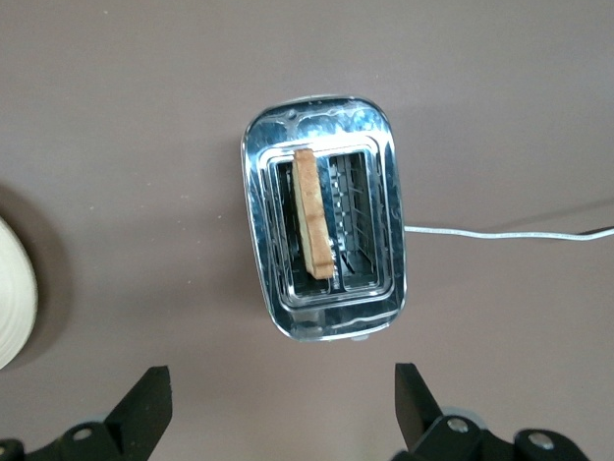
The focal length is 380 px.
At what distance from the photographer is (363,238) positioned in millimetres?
455

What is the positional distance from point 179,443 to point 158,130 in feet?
1.636

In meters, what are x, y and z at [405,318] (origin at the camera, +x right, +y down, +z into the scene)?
(0.155, 0.139, 0.597)

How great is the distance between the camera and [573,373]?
630 millimetres

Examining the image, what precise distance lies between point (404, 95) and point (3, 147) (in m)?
0.560

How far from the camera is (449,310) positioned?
598 mm

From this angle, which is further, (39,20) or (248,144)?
(39,20)

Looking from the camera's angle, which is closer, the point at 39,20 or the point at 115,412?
the point at 115,412

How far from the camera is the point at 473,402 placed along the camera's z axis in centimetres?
63.1

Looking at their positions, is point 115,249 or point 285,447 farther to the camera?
point 285,447

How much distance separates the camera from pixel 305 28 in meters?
0.511

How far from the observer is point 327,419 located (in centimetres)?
62.4

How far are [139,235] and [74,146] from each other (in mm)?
149

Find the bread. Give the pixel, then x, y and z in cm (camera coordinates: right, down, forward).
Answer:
(314, 213), at (0.7, -1.5, 33.3)

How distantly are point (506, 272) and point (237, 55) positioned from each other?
0.513m

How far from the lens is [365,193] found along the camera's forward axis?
0.398 metres

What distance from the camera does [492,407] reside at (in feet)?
2.082

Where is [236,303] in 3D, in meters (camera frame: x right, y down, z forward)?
(-0.108, 0.111, 0.580)

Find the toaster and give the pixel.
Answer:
[325, 231]
